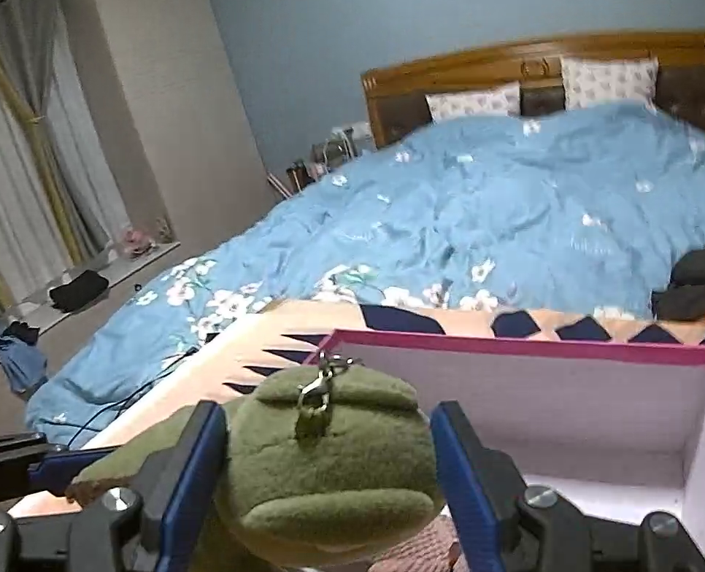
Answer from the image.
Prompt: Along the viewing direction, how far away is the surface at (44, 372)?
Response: 1.620 m.

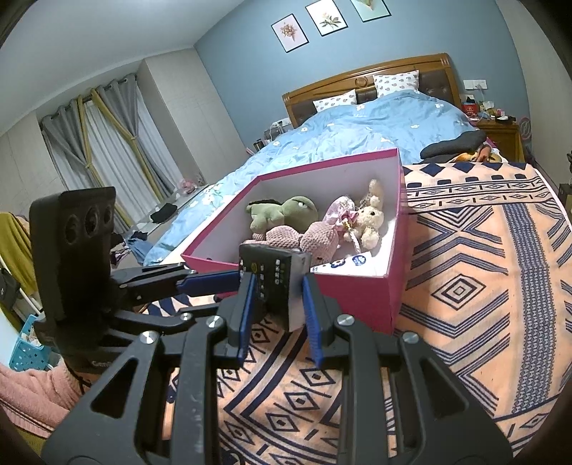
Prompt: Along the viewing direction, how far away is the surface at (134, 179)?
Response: 2.104 m.

